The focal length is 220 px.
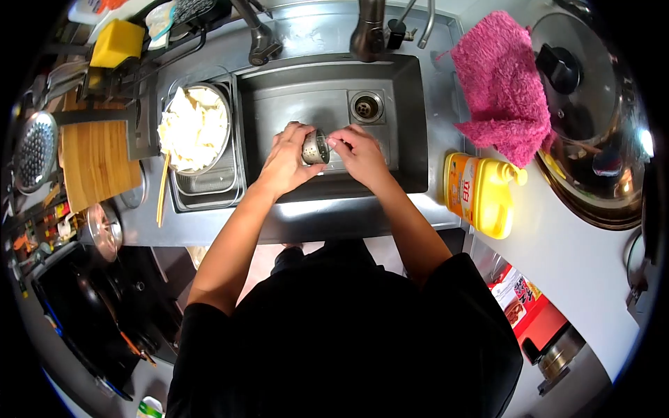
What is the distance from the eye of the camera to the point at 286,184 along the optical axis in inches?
14.95

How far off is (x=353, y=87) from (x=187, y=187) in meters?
0.597

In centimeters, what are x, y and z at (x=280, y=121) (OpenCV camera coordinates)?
(-16.2, -28.8, 63.5)

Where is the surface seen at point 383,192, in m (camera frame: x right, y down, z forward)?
(0.095, -0.034, 0.385)

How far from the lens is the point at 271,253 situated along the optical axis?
50.28 inches

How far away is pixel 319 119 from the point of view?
634 mm

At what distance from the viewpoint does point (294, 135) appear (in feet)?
1.232

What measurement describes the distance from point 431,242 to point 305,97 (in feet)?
1.811

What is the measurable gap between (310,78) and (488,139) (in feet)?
1.817

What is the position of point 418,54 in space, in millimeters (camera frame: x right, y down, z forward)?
(216, -389, 391)

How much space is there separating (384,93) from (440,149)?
0.289 metres

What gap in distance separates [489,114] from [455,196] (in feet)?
0.717

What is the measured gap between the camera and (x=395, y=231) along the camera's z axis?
407 mm

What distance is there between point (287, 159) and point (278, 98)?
1.239ft

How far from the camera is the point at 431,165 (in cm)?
48.4

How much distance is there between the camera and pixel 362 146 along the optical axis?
376 millimetres

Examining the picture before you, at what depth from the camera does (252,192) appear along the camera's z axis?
354 mm

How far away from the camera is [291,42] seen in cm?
38.8
